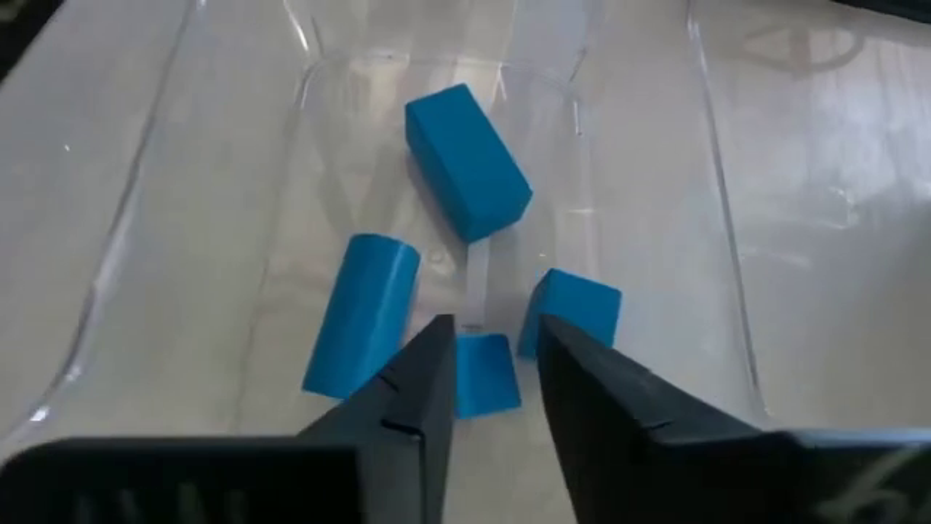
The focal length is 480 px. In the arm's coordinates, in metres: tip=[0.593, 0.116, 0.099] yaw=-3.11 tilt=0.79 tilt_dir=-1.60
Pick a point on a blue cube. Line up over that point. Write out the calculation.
Blue cube: pixel (578, 309)
Spot straight below the gripper: (485, 381)
Gap right in the image ~ 0.033 m
Gap up in the image ~ 0.024 m
Image right, in the arm's axes = (cos(yaw), sin(yaw)) = (cos(-3.11), sin(-3.11)) = (-1.000, -0.032)
Image up, in the arm's axes = (-sin(yaw), cos(yaw)) = (0.032, -1.000)
Move = gap right * image right + gap up * image up = 0.033 * (-1.000, -0.032) + 0.024 * (0.032, -1.000) = (-0.032, -0.025) m
Goal = tip + move = (0.593, 0.116) + (-0.032, -0.025) = (0.561, 0.091) m
Distance to move = sqrt((-0.032)**2 + (-0.025)**2) = 0.041 m
Lined up before moving (within 0.02 m)? 0.041 >= 0.02, so no
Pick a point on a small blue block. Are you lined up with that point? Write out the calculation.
Small blue block: pixel (485, 373)
Spot straight below the gripper: (485, 381)
Gap right in the image ~ 0.000 m
Gap up in the image ~ 0.002 m
Image right, in the arm's axes = (cos(yaw), sin(yaw)) = (cos(-3.11), sin(-3.11)) = (-1.000, -0.032)
Image up, in the arm's axes = (-sin(yaw), cos(yaw)) = (0.032, -1.000)
Move = gap right * image right + gap up * image up = 0.000 * (-1.000, -0.032) + 0.002 * (0.032, -1.000) = (0.000, -0.002) m
Goal = tip + move = (0.593, 0.116) + (0.000, -0.002) = (0.593, 0.114) m
Distance to move = sqrt(0.000**2 + (-0.002)**2) = 0.002 m
Lined up (within 0.02 m)? 0.002 < 0.02, so yes
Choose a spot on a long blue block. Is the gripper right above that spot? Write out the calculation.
Long blue block: pixel (466, 157)
Spot straight below the gripper: (485, 381)
Gap right in the image ~ -0.007 m
Gap up in the image ~ 0.082 m
Image right, in the arm's axes = (cos(yaw), sin(yaw)) = (cos(-3.11), sin(-3.11)) = (-1.000, -0.032)
Image up, in the arm's axes = (-sin(yaw), cos(yaw)) = (0.032, -1.000)
Move = gap right * image right + gap up * image up = -0.007 * (-1.000, -0.032) + 0.082 * (0.032, -1.000) = (0.010, -0.082) m
Goal = tip + move = (0.593, 0.116) + (0.010, -0.082) = (0.603, 0.034) m
Distance to move = sqrt(0.010**2 + (-0.082)**2) = 0.083 m
Lined up (within 0.02 m)? 0.083 >= 0.02, so no
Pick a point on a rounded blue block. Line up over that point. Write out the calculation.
Rounded blue block: pixel (361, 315)
Spot straight below the gripper: (485, 381)
Gap right in the image ~ -0.041 m
Gap up in the image ~ 0.018 m
Image right, in the arm's axes = (cos(yaw), sin(yaw)) = (cos(-3.11), sin(-3.11)) = (-1.000, -0.032)
Image up, in the arm's axes = (-sin(yaw), cos(yaw)) = (0.032, -1.000)
Move = gap right * image right + gap up * image up = -0.041 * (-1.000, -0.032) + 0.018 * (0.032, -1.000) = (0.042, -0.017) m
Goal = tip + move = (0.593, 0.116) + (0.042, -0.017) = (0.635, 0.099) m
Distance to move = sqrt(0.042**2 + (-0.017)**2) = 0.045 m
Lined up before moving (within 0.02 m)? 0.045 >= 0.02, so no
